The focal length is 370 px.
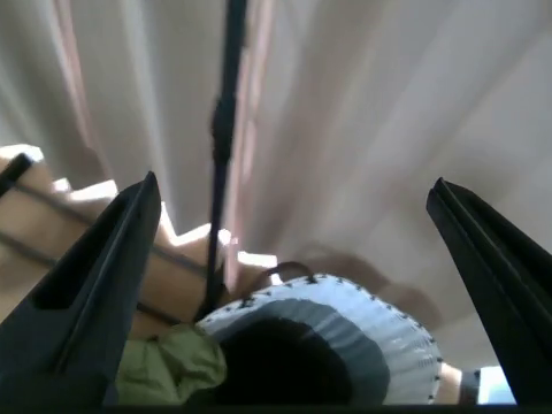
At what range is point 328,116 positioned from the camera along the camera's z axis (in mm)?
566

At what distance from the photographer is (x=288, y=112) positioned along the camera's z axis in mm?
599

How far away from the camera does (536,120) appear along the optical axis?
432mm

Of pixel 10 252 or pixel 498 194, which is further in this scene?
pixel 10 252

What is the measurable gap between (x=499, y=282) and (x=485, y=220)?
0.104 ft

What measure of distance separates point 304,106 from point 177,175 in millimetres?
419

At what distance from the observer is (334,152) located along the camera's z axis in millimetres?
620

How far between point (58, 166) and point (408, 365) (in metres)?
1.066

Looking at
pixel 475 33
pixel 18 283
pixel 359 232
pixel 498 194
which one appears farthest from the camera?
pixel 18 283

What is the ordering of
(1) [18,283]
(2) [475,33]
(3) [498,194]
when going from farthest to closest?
1. (1) [18,283]
2. (3) [498,194]
3. (2) [475,33]

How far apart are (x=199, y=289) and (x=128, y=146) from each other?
1.538ft

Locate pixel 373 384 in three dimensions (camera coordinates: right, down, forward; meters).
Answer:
(0.223, 0.408, 0.853)

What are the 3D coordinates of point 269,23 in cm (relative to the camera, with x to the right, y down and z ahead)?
(-0.8, -24.0, 48.5)

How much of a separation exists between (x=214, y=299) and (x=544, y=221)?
826 mm

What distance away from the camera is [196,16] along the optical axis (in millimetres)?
524

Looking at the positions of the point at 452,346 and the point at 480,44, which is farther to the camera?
the point at 452,346

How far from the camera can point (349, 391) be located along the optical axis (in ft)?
3.025

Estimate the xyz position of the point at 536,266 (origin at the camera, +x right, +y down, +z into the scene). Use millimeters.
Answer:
(87, 20, 124)

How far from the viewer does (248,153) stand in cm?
74.3

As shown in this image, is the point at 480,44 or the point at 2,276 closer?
the point at 480,44

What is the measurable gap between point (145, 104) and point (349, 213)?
0.438 meters

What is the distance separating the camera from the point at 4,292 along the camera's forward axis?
1.025 metres

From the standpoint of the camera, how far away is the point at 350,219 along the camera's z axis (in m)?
0.744
